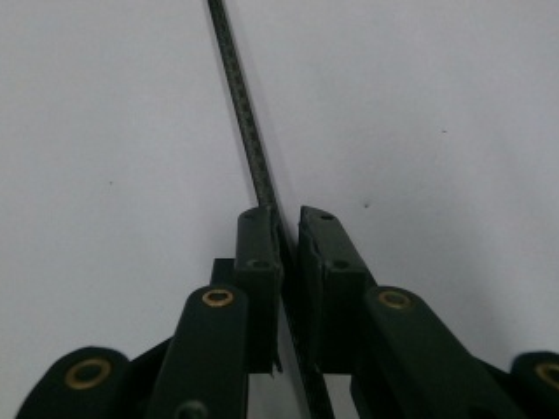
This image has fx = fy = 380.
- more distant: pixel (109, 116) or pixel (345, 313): pixel (109, 116)
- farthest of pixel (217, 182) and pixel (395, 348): pixel (217, 182)
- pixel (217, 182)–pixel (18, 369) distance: 73 mm
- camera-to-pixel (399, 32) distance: 128 mm
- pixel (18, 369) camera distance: 94 mm
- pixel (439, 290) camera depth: 109 mm
